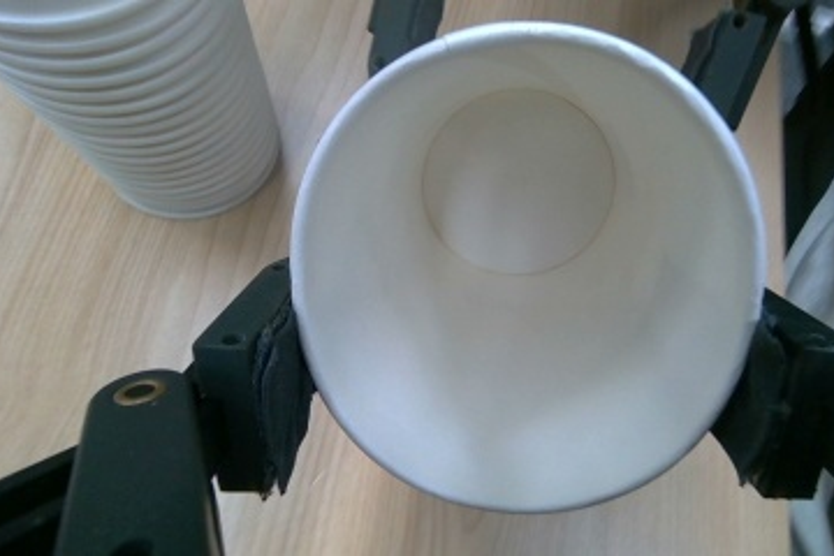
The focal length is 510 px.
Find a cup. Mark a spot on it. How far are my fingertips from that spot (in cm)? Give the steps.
Where the fingertips would meet: pixel (487, 287), depth ≈ 11.2 cm
Cup: pixel (520, 288), depth ≈ 12.7 cm
Forward = object depth − fingertip depth = 12.7 − 11.2 = 1.5 cm
Right of the fingertips ≈ 1.0 cm
Down from the fingertips ≈ 0.1 cm
Total distance = √(forward² + right² + down²) = √(1.5² + 1.0² + 0.1²) = 1.8 cm
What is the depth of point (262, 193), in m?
0.210
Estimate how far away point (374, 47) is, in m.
0.104
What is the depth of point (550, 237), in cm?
12.5
